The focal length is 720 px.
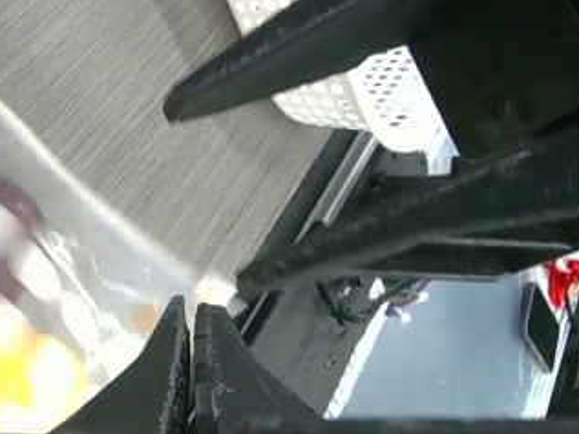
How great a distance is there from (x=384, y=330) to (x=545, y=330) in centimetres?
43.4

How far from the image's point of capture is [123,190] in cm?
38.2

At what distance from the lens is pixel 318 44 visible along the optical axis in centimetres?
16.3

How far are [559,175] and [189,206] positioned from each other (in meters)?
0.309

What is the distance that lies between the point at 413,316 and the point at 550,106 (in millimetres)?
521

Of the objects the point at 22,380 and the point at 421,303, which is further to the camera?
the point at 421,303

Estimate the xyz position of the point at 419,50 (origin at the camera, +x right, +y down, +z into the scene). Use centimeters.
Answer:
(3.5, -4.5, 19.9)

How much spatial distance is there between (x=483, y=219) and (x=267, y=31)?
5.9 centimetres

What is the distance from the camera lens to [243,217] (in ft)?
1.548

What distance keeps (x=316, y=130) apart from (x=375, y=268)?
375 millimetres

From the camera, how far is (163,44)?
0.407m

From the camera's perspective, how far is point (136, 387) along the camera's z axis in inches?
3.67

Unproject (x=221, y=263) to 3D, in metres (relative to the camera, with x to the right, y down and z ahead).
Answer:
(-0.043, 0.029, 0.452)

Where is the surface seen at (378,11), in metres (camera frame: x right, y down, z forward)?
(0.019, -0.045, 0.161)

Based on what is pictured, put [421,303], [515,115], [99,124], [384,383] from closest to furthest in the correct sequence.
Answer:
[515,115], [99,124], [384,383], [421,303]

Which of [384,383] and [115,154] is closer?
[115,154]

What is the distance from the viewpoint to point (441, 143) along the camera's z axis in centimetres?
68.9

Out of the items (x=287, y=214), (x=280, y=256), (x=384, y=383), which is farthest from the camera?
(x=384, y=383)

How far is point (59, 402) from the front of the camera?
0.259m

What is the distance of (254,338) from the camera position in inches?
19.04

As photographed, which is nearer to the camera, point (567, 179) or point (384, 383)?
point (567, 179)

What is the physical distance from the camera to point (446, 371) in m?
0.741
